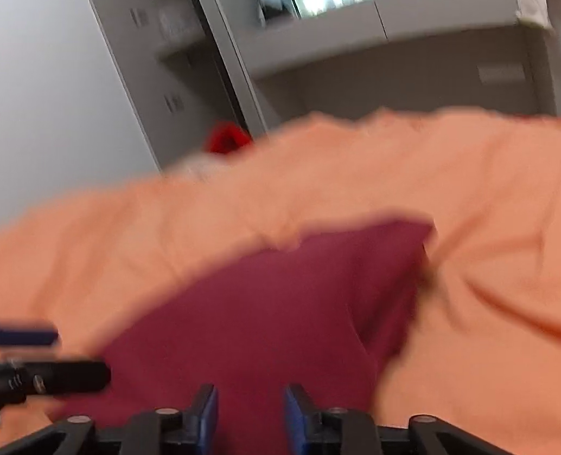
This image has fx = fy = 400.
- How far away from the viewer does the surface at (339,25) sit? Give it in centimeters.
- 160.6 centimeters.
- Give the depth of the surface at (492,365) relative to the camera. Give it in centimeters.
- 18.4 centimeters.
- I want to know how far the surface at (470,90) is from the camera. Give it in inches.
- 76.7 inches.
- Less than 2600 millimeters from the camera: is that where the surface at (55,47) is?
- Yes.
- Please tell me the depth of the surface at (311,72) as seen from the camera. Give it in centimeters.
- 226.2 centimeters.
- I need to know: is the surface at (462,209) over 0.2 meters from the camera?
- Yes.
